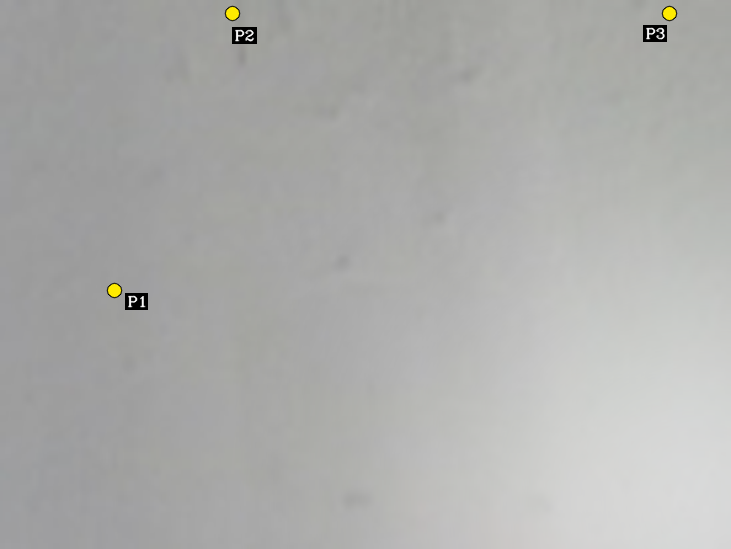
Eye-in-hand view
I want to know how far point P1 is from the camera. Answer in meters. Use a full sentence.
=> Seen from the camera, point P1 lies at a depth of 0.221 meters.
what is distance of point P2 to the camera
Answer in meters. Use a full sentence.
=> The distance between the camera and point P2 comes out to 0.216 meters.
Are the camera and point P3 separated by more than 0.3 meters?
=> no
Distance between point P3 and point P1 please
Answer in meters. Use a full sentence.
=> The distance separating point P3 and point P1 is roughly 0.115 meters.
